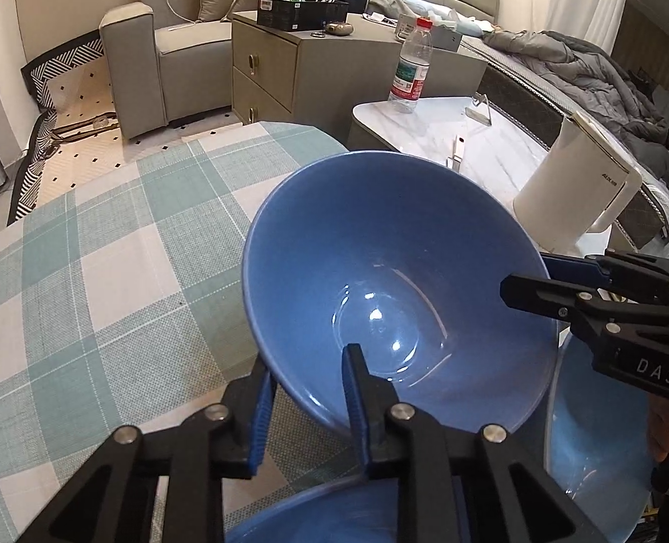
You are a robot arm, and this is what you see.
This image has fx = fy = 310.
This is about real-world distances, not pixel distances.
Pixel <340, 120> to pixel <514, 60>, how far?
approx 163.2cm
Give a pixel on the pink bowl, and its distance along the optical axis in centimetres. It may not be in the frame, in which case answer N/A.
N/A
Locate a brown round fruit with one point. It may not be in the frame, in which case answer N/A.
N/A
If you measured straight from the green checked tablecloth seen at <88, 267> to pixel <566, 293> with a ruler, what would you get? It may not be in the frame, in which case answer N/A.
Around 32.0cm, point to point.
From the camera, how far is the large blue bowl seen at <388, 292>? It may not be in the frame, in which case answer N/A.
20.5cm.
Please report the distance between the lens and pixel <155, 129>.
100.5cm from the camera.
